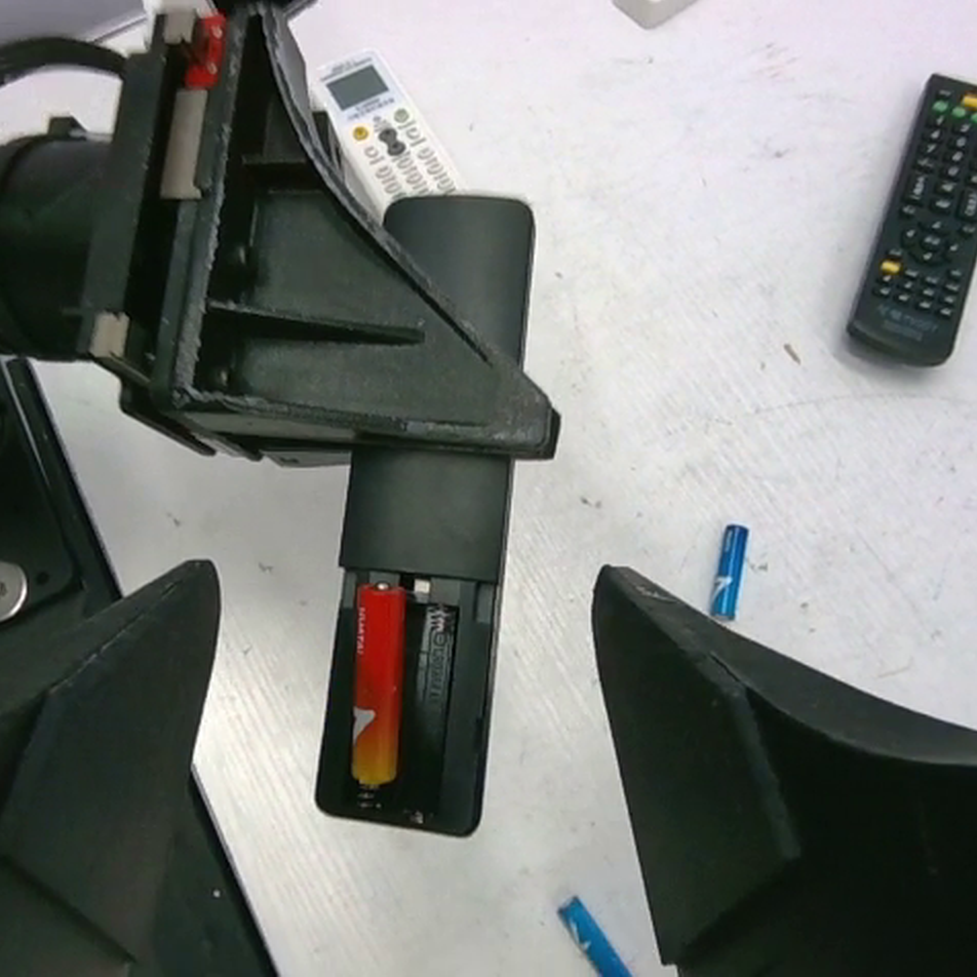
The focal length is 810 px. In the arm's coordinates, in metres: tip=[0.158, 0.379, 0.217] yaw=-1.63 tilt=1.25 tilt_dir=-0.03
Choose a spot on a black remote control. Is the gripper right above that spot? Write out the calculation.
Black remote control: pixel (908, 308)
Where the gripper would land: (417, 621)
Offset right in the picture ≈ 0.221 m
Offset up in the picture ≈ 0.179 m
Picture right, in the arm's axes = (cos(yaw), sin(yaw)) = (cos(-1.63), sin(-1.63)) = (-0.059, -0.998)
Picture up, in the arm's axes = (-sin(yaw), cos(yaw)) = (0.998, -0.059)
Move = offset right * picture right + offset up * picture up = 0.221 * (-0.059, -0.998) + 0.179 * (0.998, -0.059) = (0.166, -0.231) m
Target = tip + move = (0.158, 0.379) + (0.166, -0.231) = (0.324, 0.148) m
Length of the move = sqrt(0.166^2 + (-0.231)^2) = 0.284 m
Lined up (within 0.02 m)? 0.284 >= 0.02, so no
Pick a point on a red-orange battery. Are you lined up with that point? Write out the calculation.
Red-orange battery: pixel (378, 633)
Where the gripper would land: (417, 621)
Offset right in the picture ≈ -0.009 m
Offset up in the picture ≈ -0.003 m
Picture right, in the arm's axes = (cos(yaw), sin(yaw)) = (cos(-1.63), sin(-1.63)) = (-0.059, -0.998)
Picture up, in the arm's axes = (-sin(yaw), cos(yaw)) = (0.998, -0.059)
Move = offset right * picture right + offset up * picture up = -0.009 * (-0.059, -0.998) + (-0.003) * (0.998, -0.059) = (-0.002, 0.009) m
Target = tip + move = (0.158, 0.379) + (-0.002, 0.009) = (0.156, 0.388) m
Length of the move = sqrt((-0.002)^2 + 0.009^2) = 0.009 m
Lined up (within 0.02 m)? 0.009 < 0.02, so yes
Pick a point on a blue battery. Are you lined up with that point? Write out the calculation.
Blue battery: pixel (735, 536)
Where the gripper would land: (417, 621)
Offset right in the picture ≈ 0.129 m
Offset up in the picture ≈ 0.074 m
Picture right, in the arm's axes = (cos(yaw), sin(yaw)) = (cos(-1.63), sin(-1.63)) = (-0.059, -0.998)
Picture up, in the arm's axes = (-sin(yaw), cos(yaw)) = (0.998, -0.059)
Move = offset right * picture right + offset up * picture up = 0.129 * (-0.059, -0.998) + 0.074 * (0.998, -0.059) = (0.066, -0.133) m
Target = tip + move = (0.158, 0.379) + (0.066, -0.133) = (0.224, 0.246) m
Length of the move = sqrt(0.066^2 + (-0.133)^2) = 0.148 m
Lined up (within 0.02 m)? 0.148 >= 0.02, so no
